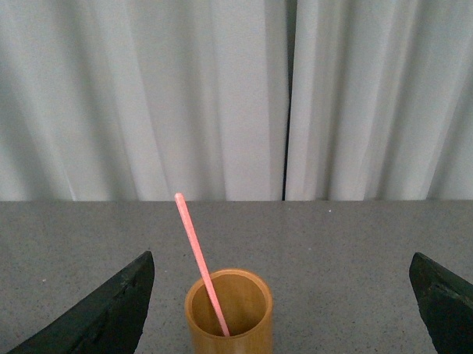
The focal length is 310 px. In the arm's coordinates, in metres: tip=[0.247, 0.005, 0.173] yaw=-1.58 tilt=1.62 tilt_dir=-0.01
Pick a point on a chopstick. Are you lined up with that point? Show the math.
Chopstick: pixel (200, 261)
Going straight down, the gripper lands: below the picture
Offset right in the picture ≈ -0.060 m
Offset up in the picture ≈ 0.158 m
Picture right, in the arm's axes = (cos(yaw), sin(yaw)) = (cos(-1.58), sin(-1.58)) = (-0.009, -1.000)
Picture up, in the arm's axes = (-sin(yaw), cos(yaw)) = (1.000, -0.009)
Move = offset right · picture right + offset up · picture up = -0.060 · (-0.009, -1.000) + 0.158 · (1.000, -0.009) = (0.159, 0.059) m
New position = tip + move = (0.247, 0.005) + (0.159, 0.059) = (0.406, 0.064) m
Distance to move = √(0.159² + 0.059²) = 0.170 m
Lined up (within 0.02 m)? 0.170 ≥ 0.02, so no
